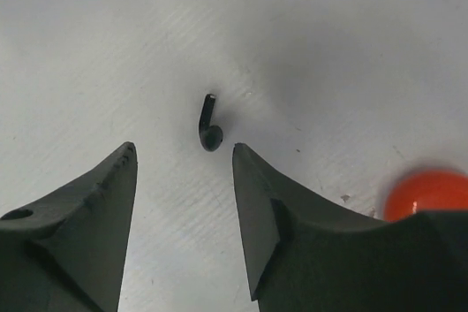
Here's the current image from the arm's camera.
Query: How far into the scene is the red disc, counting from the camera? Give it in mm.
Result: 160 mm.
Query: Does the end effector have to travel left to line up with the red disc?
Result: No.
